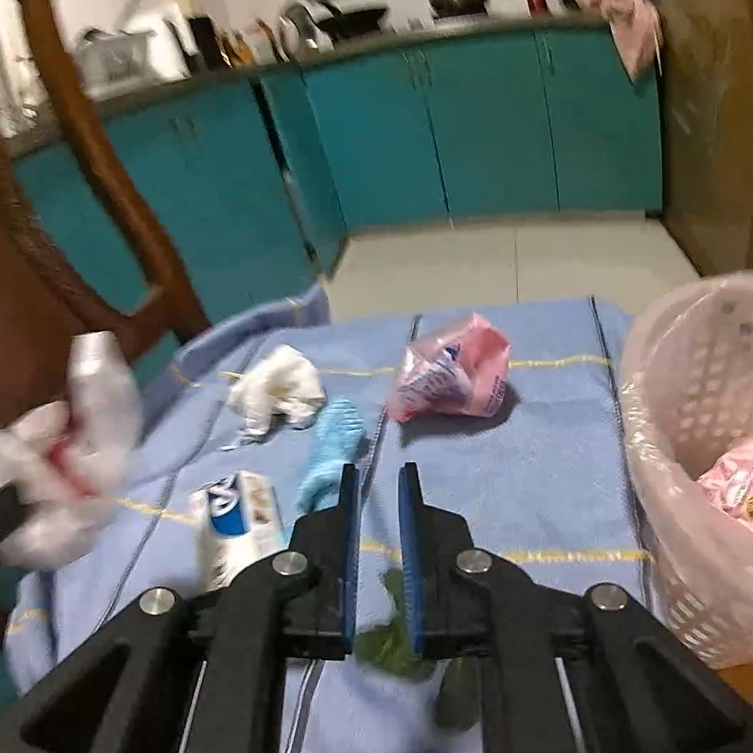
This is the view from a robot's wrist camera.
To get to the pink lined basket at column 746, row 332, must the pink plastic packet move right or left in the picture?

right

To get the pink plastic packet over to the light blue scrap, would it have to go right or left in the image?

left

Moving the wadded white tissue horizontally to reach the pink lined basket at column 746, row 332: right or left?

right

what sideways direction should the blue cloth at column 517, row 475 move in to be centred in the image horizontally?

left

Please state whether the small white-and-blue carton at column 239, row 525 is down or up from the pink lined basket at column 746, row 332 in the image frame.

down

